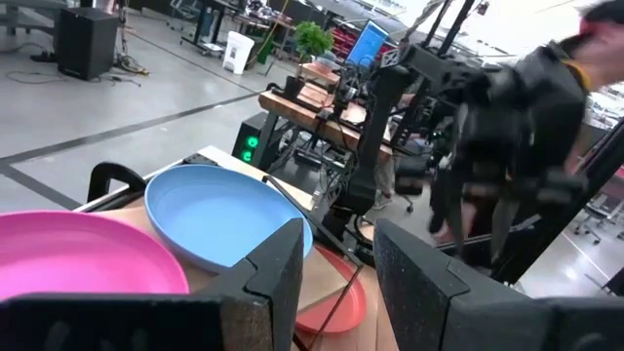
From the viewpoint of this photo, the spot at (414, 168) is 1.2 ft away.
The spot at (445, 275) and the spot at (337, 94) are 6.0 ft apart.
Measured from the camera, the spot at (304, 184) is 8.5 ft away.
From the spot at (504, 211) to the spot at (414, 168) it is 0.3 ft.
Of the two, the spot at (58, 108) and the spot at (504, 211), the one nearest the camera is the spot at (504, 211).
As far as I can tell, the spot at (337, 94) is 6.0 ft from the camera.
